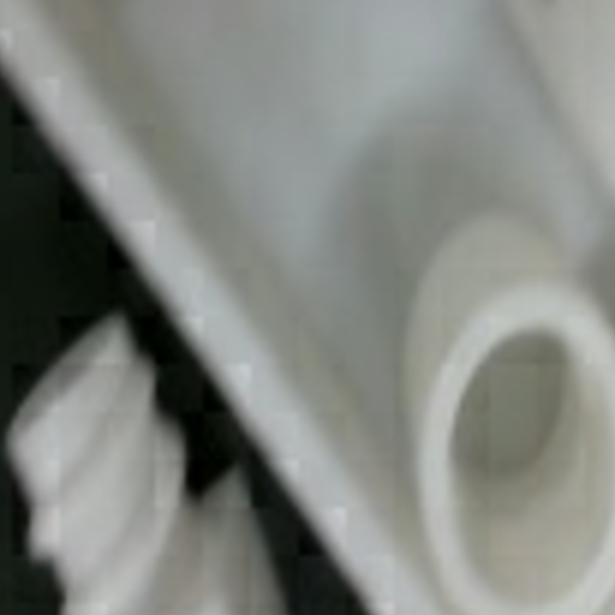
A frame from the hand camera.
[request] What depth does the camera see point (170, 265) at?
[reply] approx. 132 mm
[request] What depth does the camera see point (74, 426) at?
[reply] approx. 145 mm
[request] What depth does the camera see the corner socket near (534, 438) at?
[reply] approx. 161 mm
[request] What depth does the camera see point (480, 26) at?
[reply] approx. 155 mm
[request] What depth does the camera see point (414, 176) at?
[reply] approx. 158 mm
